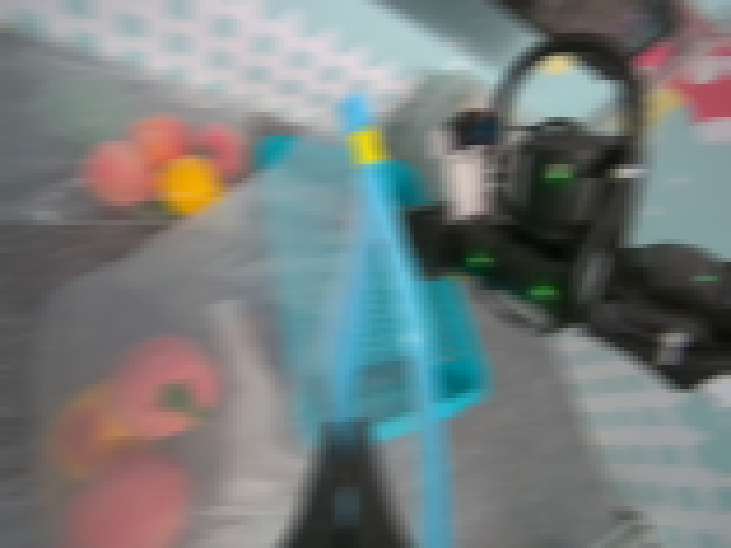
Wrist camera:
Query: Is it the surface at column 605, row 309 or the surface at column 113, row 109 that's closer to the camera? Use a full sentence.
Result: Of the two, the surface at column 605, row 309 and the surface at column 113, row 109, the one nearest the camera is the surface at column 605, row 309.
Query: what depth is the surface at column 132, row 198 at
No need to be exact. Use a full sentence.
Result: Measured from the camera, the surface at column 132, row 198 is 33 centimetres away.
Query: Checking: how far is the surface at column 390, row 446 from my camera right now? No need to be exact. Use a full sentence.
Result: The estimated depth of the surface at column 390, row 446 from the camera is 42 centimetres.
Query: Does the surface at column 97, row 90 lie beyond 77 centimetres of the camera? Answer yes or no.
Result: No
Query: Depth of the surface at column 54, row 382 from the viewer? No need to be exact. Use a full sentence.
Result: The distance from the camera to the surface at column 54, row 382 is 27 centimetres.
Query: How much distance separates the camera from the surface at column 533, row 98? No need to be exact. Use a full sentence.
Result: The surface at column 533, row 98 lies at roughly 67 centimetres from the camera.
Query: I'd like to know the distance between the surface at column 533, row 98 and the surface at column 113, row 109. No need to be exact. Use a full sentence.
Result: Taking depth into account, the surface at column 533, row 98 and the surface at column 113, row 109 are 77 centimetres apart.
